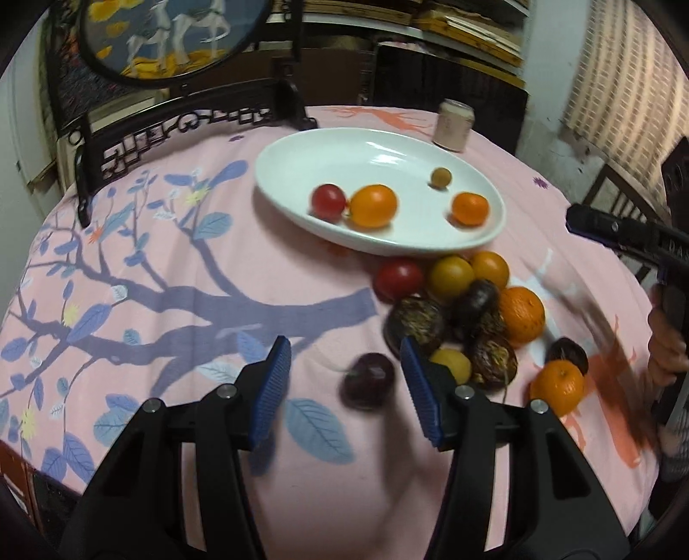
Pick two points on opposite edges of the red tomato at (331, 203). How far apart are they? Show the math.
Physical size ≈ 2.9 cm
Edges: (310, 196), (345, 208)
Size in pixels = sqrt((345 - 310)^2 + (208 - 196)^2) = 37 px
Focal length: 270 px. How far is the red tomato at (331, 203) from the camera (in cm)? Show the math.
Depth = focal length * physical size / size in pixels = 270 * 2.9 / 37 = 21.2 cm
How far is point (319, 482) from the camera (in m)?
0.101
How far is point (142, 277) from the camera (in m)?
0.167
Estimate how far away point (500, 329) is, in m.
0.147
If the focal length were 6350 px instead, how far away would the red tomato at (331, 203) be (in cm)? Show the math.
Depth = focal length * physical size / size in pixels = 6350 * 2.9 / 37 = 497.7 cm
